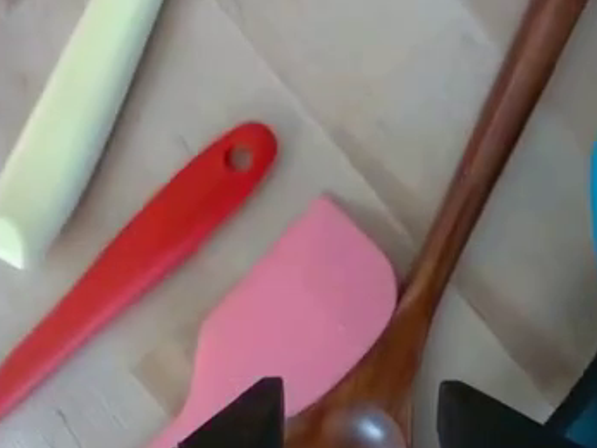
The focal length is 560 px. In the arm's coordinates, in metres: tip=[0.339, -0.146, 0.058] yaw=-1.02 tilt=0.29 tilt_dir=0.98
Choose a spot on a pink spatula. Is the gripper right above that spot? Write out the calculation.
Pink spatula: pixel (295, 326)
Spot straight below the gripper: (369, 363)
Gap right in the picture ≈ -0.021 m
Gap up in the picture ≈ 0.010 m
Picture right, in the arm's axes = (cos(yaw), sin(yaw)) = (cos(-1.02), sin(-1.02)) = (0.523, -0.852)
Picture up, in the arm's axes = (-sin(yaw), cos(yaw)) = (0.852, 0.523)
Move = gap right × picture right + gap up × picture up = -0.021 × (0.523, -0.852) + 0.010 × (0.852, 0.523) = (-0.002, 0.023) m
New position = tip + move = (0.339, -0.146) + (-0.002, 0.023) = (0.337, -0.123) m
Length of the move = √((-0.002)² + 0.023²) = 0.023 m
Lined up (within 0.02 m)? 0.023 ≥ 0.02, so no
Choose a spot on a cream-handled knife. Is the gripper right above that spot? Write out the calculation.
Cream-handled knife: pixel (42, 180)
Spot straight below the gripper: (369, 363)
Gap right in the picture ≈ -0.085 m
Gap up in the picture ≈ 0.049 m
Picture right, in the arm's axes = (cos(yaw), sin(yaw)) = (cos(-1.02), sin(-1.02)) = (0.523, -0.852)
Picture up, in the arm's axes = (-sin(yaw), cos(yaw)) = (0.852, 0.523)
Move = gap right × picture right + gap up × picture up = -0.085 × (0.523, -0.852) + 0.049 × (0.852, 0.523) = (-0.003, 0.098) m
New position = tip + move = (0.339, -0.146) + (-0.003, 0.098) = (0.336, -0.048) m
Length of the move = √((-0.003)² + 0.098²) = 0.098 m
Lined up (within 0.02 m)? 0.098 ≥ 0.02, so no
